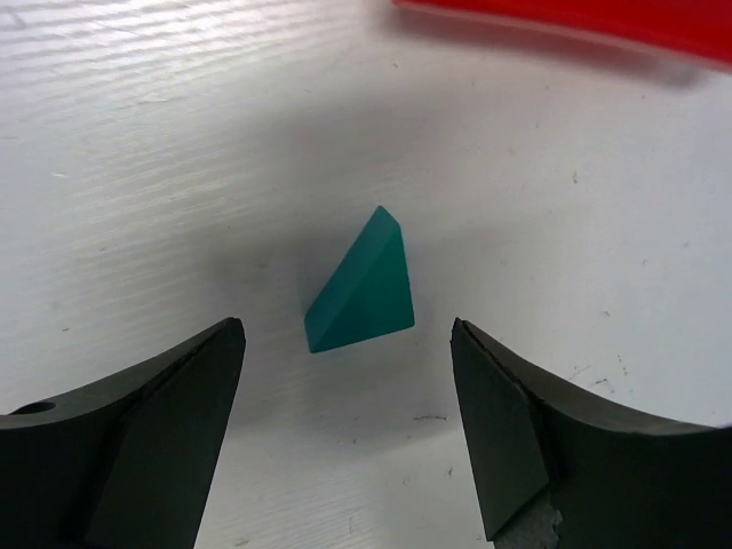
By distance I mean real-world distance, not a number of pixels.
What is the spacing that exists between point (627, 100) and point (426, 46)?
0.078 meters

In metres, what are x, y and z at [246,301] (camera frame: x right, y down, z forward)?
(-0.042, 0.007, 0.155)

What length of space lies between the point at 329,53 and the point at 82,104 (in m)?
0.071

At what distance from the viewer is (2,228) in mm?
130

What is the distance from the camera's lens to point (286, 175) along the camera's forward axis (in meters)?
0.142

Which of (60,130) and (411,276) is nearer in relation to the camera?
(60,130)

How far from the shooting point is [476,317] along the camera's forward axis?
18.0 centimetres

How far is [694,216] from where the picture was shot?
18.5cm

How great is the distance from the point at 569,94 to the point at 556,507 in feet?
0.442

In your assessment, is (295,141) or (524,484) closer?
(524,484)

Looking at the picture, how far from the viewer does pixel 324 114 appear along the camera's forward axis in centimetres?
13.8

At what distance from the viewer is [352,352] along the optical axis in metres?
0.173

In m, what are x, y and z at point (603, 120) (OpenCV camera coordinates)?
(0.085, -0.058, 0.159)

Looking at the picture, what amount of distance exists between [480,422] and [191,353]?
7.6cm

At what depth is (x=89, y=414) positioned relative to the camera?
0.238 ft

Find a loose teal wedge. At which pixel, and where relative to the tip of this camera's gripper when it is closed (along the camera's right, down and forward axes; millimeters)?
(360, 287), offset (5, -15, -2)

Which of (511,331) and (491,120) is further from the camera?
(511,331)

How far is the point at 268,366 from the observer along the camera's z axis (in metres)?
0.167
